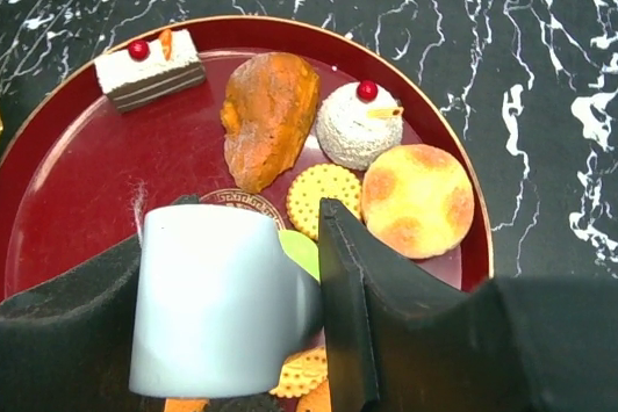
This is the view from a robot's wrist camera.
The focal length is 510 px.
[request] how wide the small cake seen at (153, 69) is? Use a full sentence.
[reply] From the image, the width of the small cake seen at (153, 69) is estimated at 41 mm.
[request] What is the maximum extent of the small cake seen at (153, 69)? Use a full sentence.
[reply] End to end, the small cake seen at (153, 69) spans about 64 mm.
